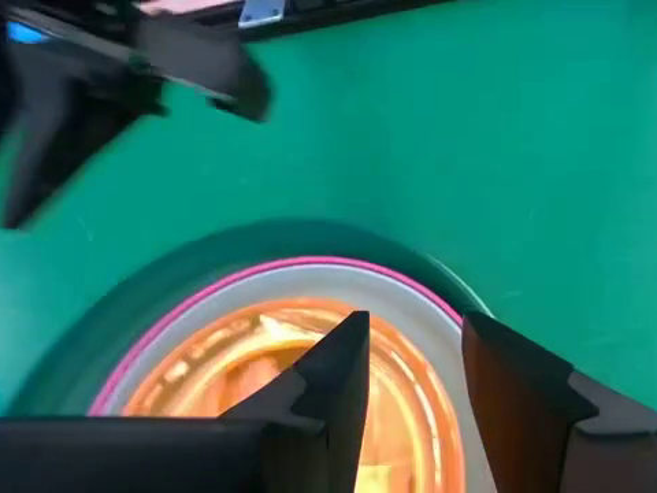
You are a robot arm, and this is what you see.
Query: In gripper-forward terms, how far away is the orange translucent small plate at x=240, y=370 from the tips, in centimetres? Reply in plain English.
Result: The forward offset of the orange translucent small plate at x=240, y=370 from the gripper's fingertips along the gripper's pointing direction is 8.4 centimetres.
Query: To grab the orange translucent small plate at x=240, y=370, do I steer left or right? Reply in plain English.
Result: To grasp the orange translucent small plate at x=240, y=370, the jaws have to slide left.
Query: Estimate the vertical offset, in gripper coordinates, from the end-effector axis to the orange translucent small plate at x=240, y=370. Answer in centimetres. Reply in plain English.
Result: The up/down move of the end effector in its own frame that lines it up with the orange translucent small plate at x=240, y=370 is 7.1 centimetres down.
